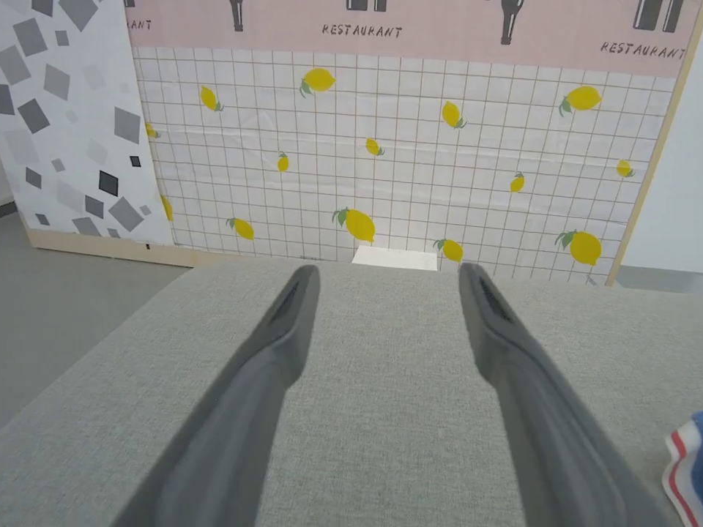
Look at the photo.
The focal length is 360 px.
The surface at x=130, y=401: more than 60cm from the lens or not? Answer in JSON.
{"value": false}

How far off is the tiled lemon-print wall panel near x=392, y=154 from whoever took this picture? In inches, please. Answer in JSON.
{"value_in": 34.4}

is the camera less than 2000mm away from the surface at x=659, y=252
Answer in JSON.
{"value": true}

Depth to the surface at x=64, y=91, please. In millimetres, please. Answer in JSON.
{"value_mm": 962}

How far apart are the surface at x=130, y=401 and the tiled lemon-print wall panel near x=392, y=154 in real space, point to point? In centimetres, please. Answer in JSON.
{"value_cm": 75.0}

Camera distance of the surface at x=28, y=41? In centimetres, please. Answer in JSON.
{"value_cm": 91.4}

